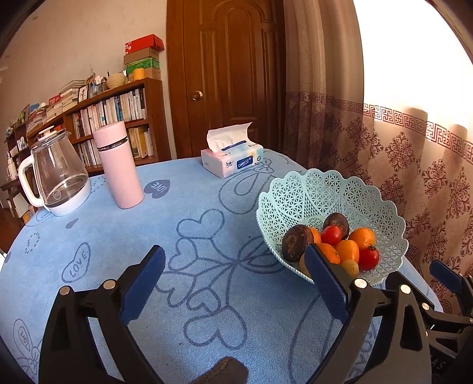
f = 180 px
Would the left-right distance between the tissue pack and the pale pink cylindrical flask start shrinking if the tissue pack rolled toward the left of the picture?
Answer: yes
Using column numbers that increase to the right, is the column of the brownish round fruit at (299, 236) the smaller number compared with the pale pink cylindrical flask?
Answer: no
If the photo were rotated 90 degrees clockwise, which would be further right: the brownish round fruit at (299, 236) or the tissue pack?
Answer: the tissue pack
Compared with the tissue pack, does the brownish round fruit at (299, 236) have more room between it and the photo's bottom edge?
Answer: no
